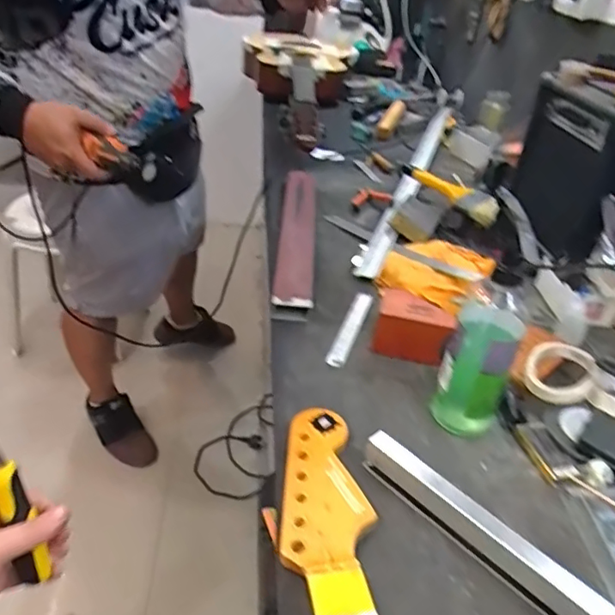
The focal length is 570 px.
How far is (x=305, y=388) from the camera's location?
25.04 inches

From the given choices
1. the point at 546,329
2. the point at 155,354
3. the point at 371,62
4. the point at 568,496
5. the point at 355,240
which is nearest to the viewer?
the point at 568,496

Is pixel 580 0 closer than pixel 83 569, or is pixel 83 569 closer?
pixel 580 0

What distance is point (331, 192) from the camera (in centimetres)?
109.4

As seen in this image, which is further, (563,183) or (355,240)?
(355,240)

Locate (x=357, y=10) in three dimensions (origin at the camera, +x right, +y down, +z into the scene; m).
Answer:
(0.180, -1.062, 2.045)

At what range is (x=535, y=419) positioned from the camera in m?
0.620

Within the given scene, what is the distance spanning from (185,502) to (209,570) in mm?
184

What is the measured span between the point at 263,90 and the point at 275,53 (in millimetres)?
106

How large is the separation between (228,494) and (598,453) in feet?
3.220

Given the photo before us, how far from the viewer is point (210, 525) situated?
1.293 meters

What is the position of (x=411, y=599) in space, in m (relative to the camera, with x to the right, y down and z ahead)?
(0.082, 0.229, 0.448)

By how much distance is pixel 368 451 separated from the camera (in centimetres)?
55.1

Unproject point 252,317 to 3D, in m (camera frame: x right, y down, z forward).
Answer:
(-0.181, 0.032, 1.868)

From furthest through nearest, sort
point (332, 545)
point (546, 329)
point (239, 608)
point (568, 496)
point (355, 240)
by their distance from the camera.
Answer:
1. point (239, 608)
2. point (355, 240)
3. point (546, 329)
4. point (568, 496)
5. point (332, 545)

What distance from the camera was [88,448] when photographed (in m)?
1.462

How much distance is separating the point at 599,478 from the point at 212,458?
1.088 meters

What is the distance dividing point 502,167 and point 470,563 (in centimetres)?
85.3

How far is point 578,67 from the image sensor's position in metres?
0.904

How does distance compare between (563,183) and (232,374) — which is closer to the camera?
(563,183)

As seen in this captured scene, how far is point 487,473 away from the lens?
1.869 feet

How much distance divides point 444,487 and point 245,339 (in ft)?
4.710

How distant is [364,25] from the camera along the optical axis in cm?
209.4
